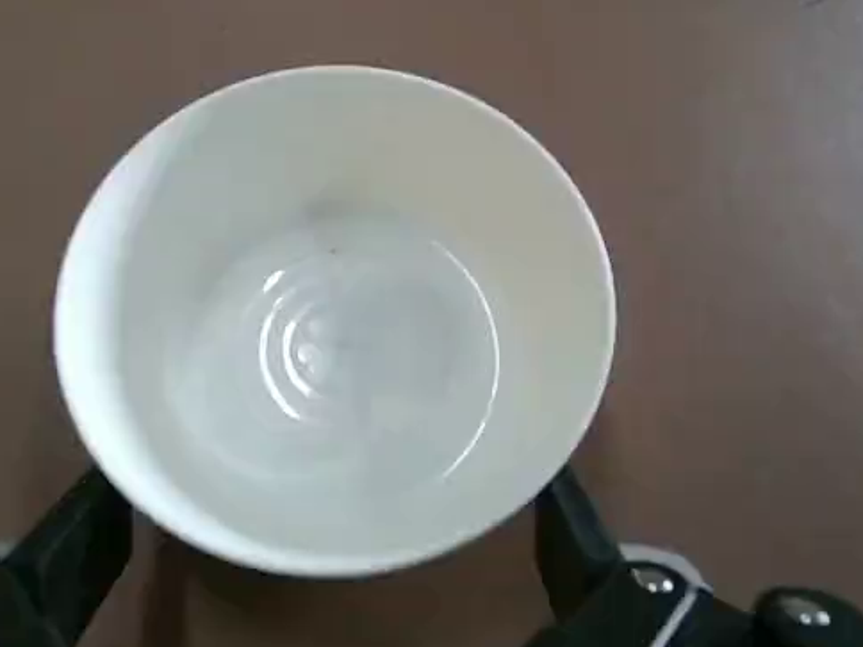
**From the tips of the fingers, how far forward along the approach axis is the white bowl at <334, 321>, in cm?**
About 3.3cm.

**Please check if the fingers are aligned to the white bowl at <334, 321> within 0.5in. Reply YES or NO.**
NO.

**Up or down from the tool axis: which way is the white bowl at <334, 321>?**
Up.

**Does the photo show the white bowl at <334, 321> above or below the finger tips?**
Above.

